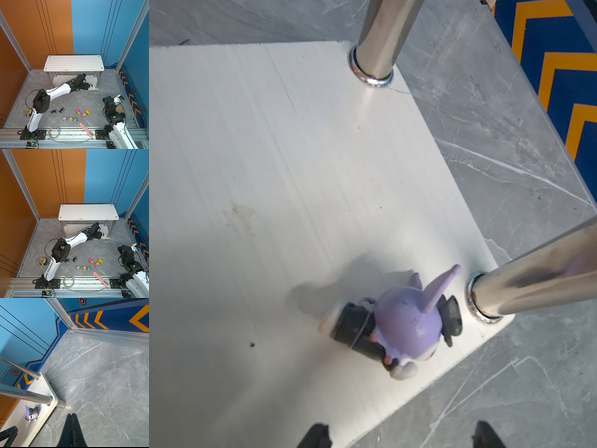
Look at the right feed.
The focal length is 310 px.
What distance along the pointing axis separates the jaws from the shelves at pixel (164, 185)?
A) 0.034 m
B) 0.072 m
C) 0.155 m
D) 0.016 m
B) 0.072 m
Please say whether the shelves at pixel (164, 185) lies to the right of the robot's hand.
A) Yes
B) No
B) No
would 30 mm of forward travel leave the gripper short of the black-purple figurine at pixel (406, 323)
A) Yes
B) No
A) Yes
